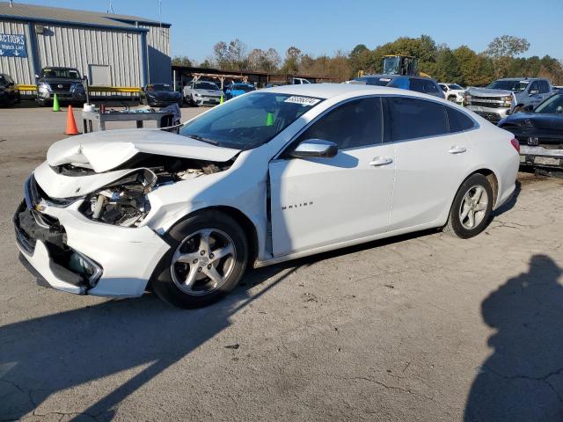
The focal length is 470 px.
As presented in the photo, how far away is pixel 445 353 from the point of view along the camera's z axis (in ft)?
10.4

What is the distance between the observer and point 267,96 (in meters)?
4.74

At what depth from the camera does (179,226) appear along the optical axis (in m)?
3.26

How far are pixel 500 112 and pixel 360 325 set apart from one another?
17.4 meters

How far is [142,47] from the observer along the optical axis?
32906 millimetres

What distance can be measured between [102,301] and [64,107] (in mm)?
23799

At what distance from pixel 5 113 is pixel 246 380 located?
20.7 m

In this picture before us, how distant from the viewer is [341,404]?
2621mm

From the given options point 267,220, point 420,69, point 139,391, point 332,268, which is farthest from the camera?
point 420,69

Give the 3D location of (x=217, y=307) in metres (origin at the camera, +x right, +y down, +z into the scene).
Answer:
(-0.49, 0.74, 3.61)

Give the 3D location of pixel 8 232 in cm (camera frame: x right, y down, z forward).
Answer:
(-291, 23, 498)

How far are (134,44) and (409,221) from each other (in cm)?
3240

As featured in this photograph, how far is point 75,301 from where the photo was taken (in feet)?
11.8

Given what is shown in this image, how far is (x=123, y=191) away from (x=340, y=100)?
2.05m

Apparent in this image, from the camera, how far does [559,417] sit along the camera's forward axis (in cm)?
260

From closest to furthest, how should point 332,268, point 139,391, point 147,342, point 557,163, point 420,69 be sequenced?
point 139,391, point 147,342, point 332,268, point 557,163, point 420,69

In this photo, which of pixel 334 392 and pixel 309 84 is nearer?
pixel 334 392

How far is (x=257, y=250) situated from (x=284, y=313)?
55 cm

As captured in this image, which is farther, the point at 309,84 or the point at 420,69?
the point at 420,69

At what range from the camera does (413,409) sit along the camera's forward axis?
2.61 metres

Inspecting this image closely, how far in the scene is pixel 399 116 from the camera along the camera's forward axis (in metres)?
4.57

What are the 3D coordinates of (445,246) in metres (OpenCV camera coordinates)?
(1.81, 0.39, 5.17)

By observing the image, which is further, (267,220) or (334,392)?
(267,220)
